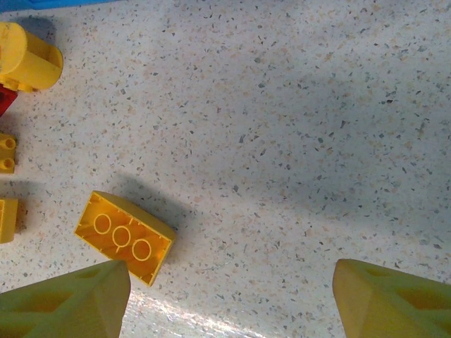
Relative to the red lego located at (8, 95), the square yellow lego located at (118, 228) is on the right in the image.
Toward the red lego located at (8, 95), the square yellow lego located at (118, 228) must move in the image in this vertical direction: up.
